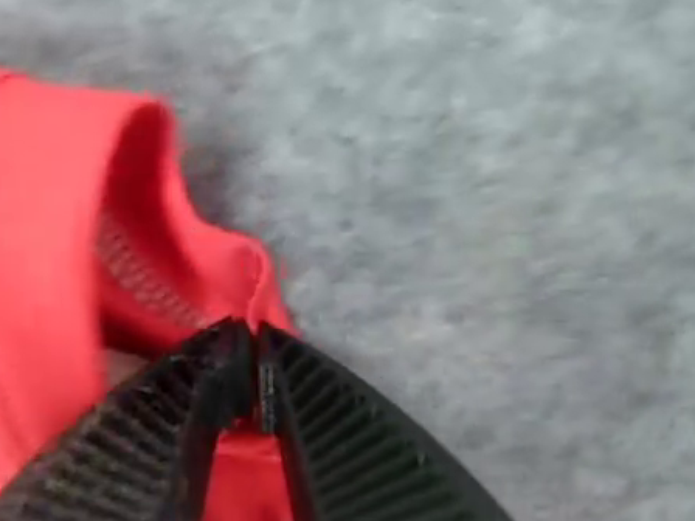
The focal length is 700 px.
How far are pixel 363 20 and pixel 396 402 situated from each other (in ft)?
0.22

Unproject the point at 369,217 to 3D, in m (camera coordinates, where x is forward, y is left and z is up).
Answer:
(0.120, -0.004, 0.007)

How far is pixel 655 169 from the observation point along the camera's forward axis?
0.12 meters

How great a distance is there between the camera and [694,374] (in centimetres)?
13.6

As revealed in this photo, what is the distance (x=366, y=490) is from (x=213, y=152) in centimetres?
5.7

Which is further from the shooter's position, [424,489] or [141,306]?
[141,306]

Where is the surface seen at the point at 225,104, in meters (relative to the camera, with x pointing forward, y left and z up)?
(0.111, 0.019, 0.025)

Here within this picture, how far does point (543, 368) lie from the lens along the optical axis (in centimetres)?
13.2

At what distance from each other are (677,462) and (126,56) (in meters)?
0.12

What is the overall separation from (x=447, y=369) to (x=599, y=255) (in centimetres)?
3.3

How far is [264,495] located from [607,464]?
6.6cm

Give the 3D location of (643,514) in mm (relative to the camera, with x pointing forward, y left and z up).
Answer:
(145, -58, -50)

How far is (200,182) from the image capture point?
11.4cm

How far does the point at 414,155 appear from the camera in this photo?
117mm

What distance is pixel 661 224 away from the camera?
0.413 feet

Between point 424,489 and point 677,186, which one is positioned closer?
point 424,489

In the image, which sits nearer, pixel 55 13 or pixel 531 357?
pixel 55 13

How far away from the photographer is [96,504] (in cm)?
8.6

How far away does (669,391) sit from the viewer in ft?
0.45

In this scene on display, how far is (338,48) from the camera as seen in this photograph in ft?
0.36

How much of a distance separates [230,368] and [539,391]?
5.8 centimetres
